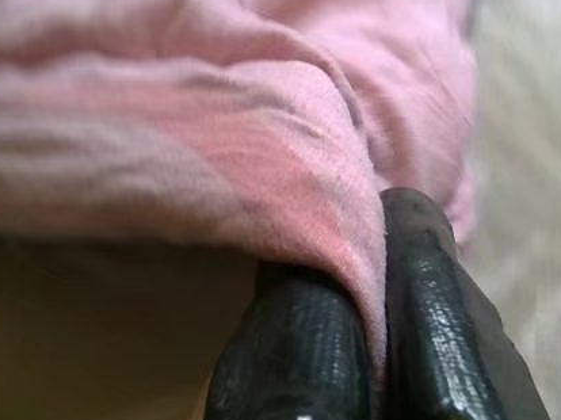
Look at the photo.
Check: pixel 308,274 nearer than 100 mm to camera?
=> Yes.
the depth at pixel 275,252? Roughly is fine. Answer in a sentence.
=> The camera depth at pixel 275,252 is 62 mm.
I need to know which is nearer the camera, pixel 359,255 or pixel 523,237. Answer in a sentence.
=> Of pixel 359,255 and pixel 523,237, the one in front from the camera's view is pixel 359,255.
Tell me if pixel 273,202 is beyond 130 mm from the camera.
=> No.
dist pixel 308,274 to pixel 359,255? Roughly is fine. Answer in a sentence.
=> A string stretched from pixel 308,274 to pixel 359,255 would measure 6 mm.
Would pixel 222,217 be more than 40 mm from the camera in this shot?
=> Yes.
